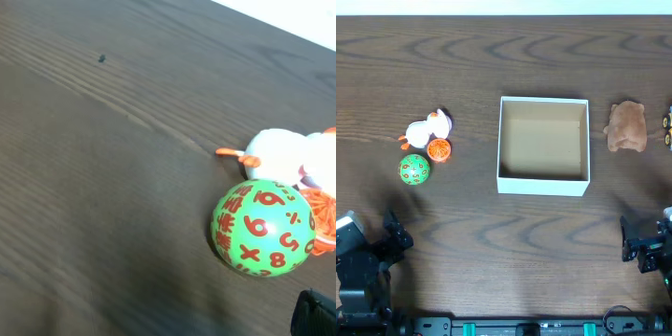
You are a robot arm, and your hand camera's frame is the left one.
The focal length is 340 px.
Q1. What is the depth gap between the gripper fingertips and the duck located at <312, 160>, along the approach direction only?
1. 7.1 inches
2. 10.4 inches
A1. 1

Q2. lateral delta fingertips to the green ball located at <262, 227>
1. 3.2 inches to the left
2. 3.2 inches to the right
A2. 2

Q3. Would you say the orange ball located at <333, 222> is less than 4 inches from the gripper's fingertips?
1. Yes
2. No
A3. 2

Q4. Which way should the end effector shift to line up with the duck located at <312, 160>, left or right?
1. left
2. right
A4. 2

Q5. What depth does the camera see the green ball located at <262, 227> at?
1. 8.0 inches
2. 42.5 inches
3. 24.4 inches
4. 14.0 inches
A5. 1

